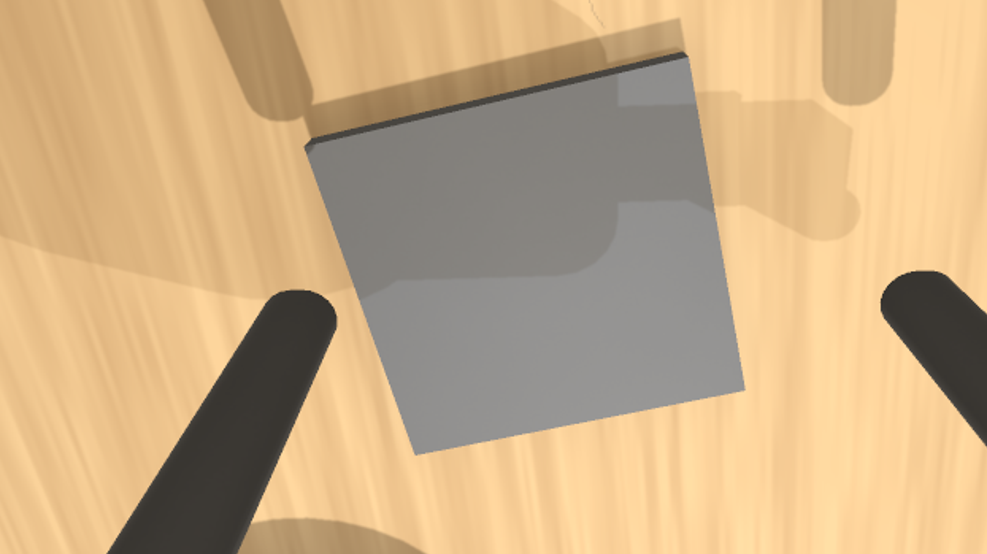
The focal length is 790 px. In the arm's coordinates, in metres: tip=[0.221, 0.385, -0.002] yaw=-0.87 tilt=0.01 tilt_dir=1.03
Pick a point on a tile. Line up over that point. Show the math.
Tile: pixel (537, 254)
Where the gripper would land: (598, 249)
Gap right in the image ≈ -0.012 m
Gap up in the image ≈ 0.000 m
Image right, in the arm's axes = (cos(yaw), sin(yaw)) = (cos(-0.87), sin(-0.87)) = (0.645, -0.764)
Image up, in the arm's axes = (-sin(yaw), cos(yaw)) = (0.764, 0.645)
Move = gap right × image right + gap up × image up = -0.012 × (0.645, -0.764) + 0.000 × (0.764, 0.645) = (-0.008, 0.009) m
Target = tip + move = (0.221, 0.385) + (-0.008, 0.009) = (0.213, 0.394) m
Length of the move = √((-0.008)² + 0.009²) = 0.012 m
Lined up before moving (within 0.02 m)? 0.012 < 0.02, so yes
